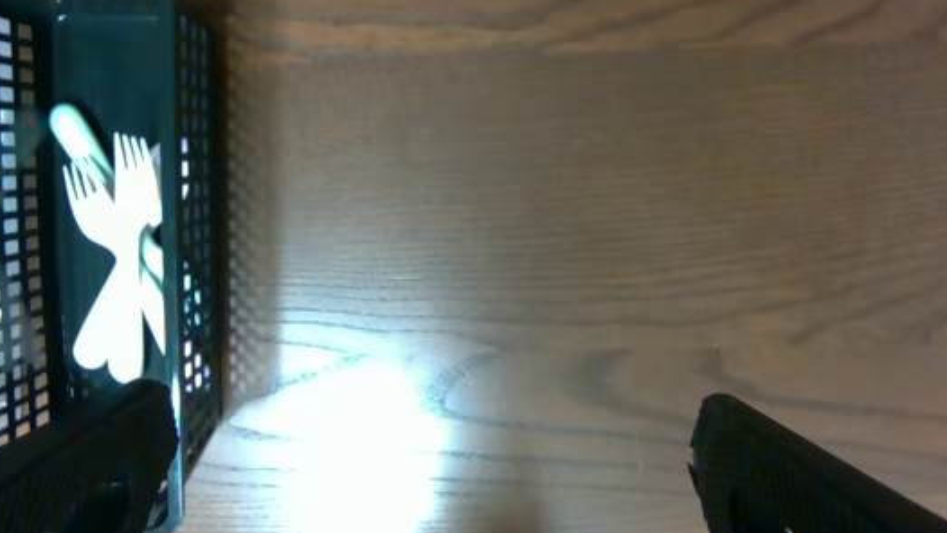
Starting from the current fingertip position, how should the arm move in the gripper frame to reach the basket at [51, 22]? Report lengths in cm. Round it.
left: 23 centimeters, up: 3 centimeters, forward: 29 centimeters

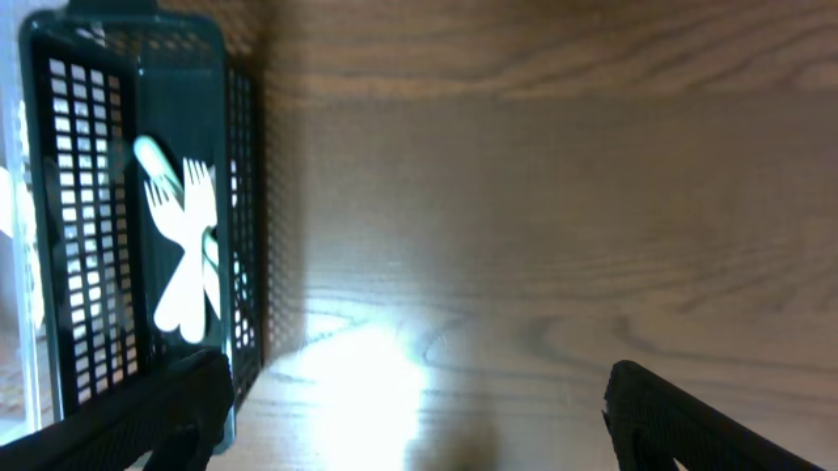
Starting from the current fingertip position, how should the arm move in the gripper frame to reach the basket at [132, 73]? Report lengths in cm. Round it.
left: 23 centimeters, up: 5 centimeters, forward: 28 centimeters

